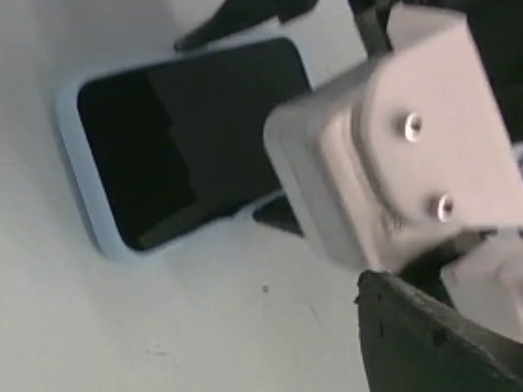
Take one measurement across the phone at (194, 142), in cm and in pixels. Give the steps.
Real size: about 7.1 cm
Endpoints: (171, 59), (216, 219)
Size in the image = sqrt((216 - 171)^2 + (219 - 59)^2) = 166 px
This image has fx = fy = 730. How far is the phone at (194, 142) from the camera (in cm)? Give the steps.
Depth = focal length * real size / size in the image = 730 * 7.1 / 166 = 31.2 cm
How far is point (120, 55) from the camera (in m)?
0.300
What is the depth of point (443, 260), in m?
0.166
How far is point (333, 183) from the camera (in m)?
0.157
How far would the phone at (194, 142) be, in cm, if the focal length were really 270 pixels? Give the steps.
Depth = focal length * real size / size in the image = 270 * 7.1 / 166 = 11.5 cm
